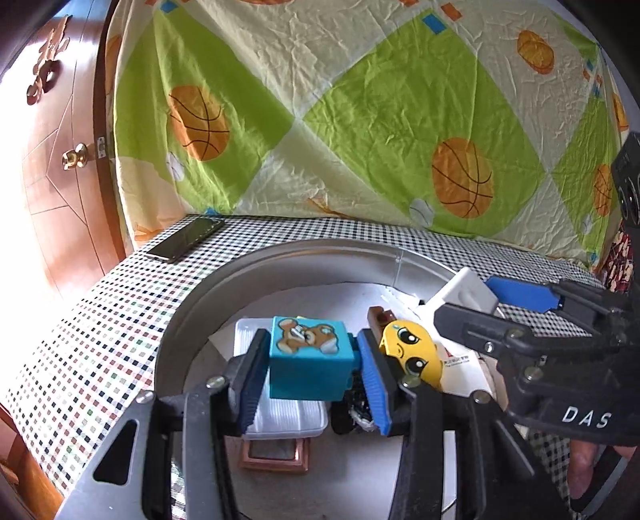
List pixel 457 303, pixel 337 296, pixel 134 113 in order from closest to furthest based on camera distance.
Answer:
pixel 457 303 < pixel 337 296 < pixel 134 113

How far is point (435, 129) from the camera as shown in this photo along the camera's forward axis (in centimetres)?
33.3

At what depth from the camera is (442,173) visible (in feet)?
1.241

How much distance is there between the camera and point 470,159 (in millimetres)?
351

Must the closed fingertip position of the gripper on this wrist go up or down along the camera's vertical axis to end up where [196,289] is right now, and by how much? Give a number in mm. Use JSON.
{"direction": "up", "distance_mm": 22}

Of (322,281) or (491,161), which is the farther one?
(491,161)

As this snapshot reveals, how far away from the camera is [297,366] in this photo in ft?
0.331

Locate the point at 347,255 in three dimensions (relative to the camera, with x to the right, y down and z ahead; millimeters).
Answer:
(38, -20, 268)

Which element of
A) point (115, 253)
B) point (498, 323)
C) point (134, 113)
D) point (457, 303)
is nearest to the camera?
point (498, 323)

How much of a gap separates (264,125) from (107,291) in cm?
37.6

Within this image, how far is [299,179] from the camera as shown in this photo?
0.434 m

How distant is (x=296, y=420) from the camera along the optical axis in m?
0.119

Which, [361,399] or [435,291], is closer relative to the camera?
[361,399]

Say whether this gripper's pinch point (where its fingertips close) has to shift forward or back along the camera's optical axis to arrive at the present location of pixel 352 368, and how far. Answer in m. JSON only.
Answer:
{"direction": "back", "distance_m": 0.026}

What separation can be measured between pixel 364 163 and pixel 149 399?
1.447 feet

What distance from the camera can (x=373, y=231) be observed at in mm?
449

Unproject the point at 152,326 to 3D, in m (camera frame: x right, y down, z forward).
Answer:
(-0.175, 0.058, 0.220)

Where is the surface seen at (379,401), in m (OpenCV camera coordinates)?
(0.023, 0.045, 0.076)

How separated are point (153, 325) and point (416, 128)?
481 mm

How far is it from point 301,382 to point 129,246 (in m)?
0.639

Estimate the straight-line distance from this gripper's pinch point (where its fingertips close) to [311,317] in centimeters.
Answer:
11.4

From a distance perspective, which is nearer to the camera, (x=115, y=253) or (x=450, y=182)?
(x=450, y=182)

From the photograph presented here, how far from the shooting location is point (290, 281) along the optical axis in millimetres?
274

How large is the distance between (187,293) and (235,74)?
386 millimetres

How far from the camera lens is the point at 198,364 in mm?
177

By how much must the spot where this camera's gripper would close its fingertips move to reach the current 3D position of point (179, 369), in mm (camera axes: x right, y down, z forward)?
(-99, 36, 22)

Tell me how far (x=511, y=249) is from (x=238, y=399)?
62.5cm
